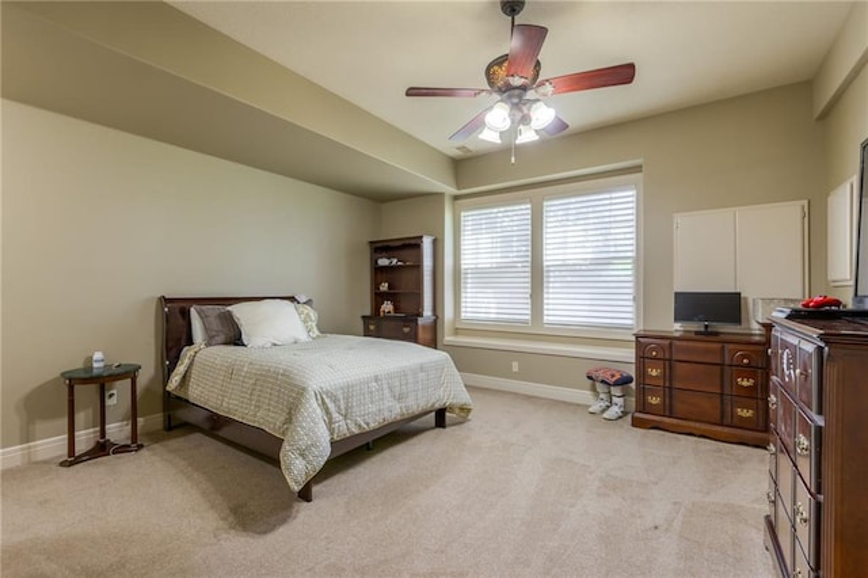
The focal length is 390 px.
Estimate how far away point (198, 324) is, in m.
3.39
